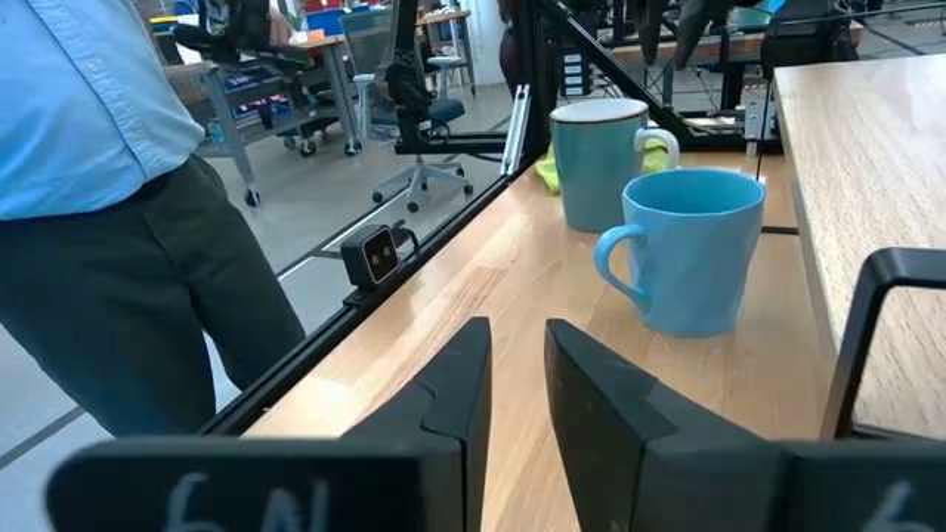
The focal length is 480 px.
For 'the gripper does not have the handle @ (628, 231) on its ___ side' to be accurate in the camera view, which word goes in the blank, right or left?
Answer: Left.
Taking the gripper as zero, is the handle's sideways error toward the camera's right or left?
Answer: Right.
